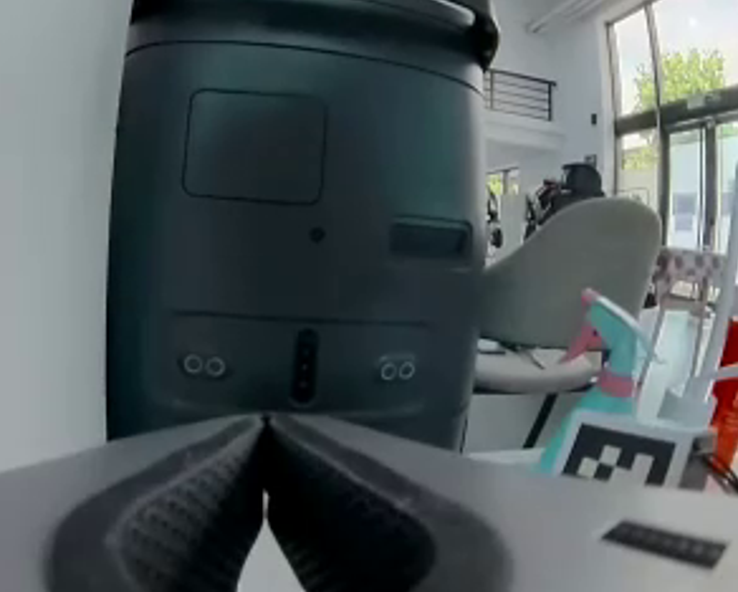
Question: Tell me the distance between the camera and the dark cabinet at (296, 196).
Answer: 15.6 in or so.

